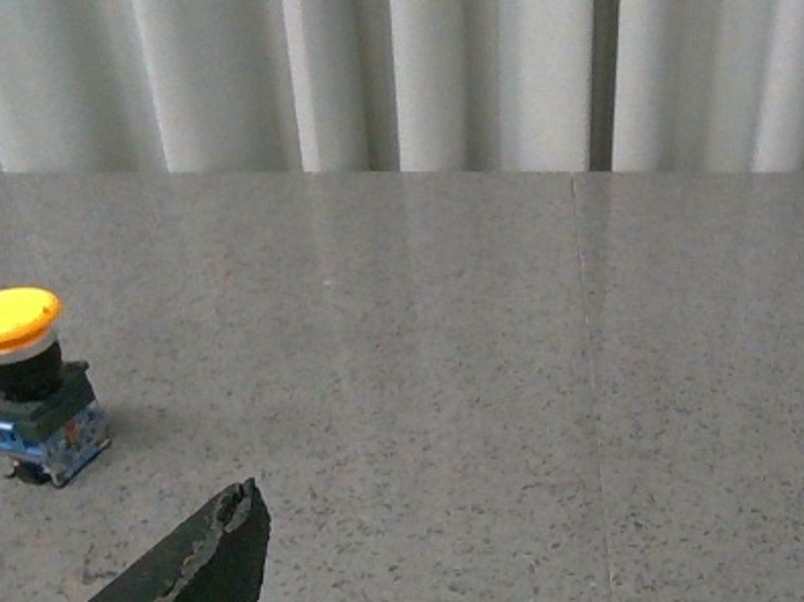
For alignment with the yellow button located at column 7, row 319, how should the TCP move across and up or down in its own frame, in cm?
left: 20.0 centimeters; down: 8.6 centimeters

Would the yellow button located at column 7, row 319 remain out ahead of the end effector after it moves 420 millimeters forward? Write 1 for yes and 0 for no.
0

